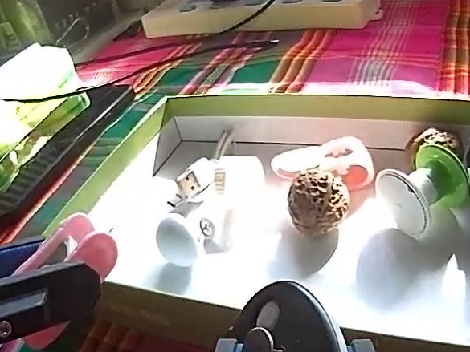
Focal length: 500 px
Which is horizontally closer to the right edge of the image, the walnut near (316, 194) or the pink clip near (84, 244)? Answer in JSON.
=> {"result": "the walnut"}
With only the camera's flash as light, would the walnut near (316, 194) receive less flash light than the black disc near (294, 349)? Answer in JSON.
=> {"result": "yes"}
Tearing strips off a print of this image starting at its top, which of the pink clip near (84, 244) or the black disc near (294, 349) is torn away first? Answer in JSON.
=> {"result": "the pink clip"}
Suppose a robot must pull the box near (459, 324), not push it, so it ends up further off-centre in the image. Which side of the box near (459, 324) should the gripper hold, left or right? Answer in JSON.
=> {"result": "right"}
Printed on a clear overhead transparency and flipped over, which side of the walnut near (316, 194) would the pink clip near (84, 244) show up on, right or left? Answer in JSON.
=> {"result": "right"}
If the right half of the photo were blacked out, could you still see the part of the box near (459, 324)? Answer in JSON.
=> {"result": "no"}
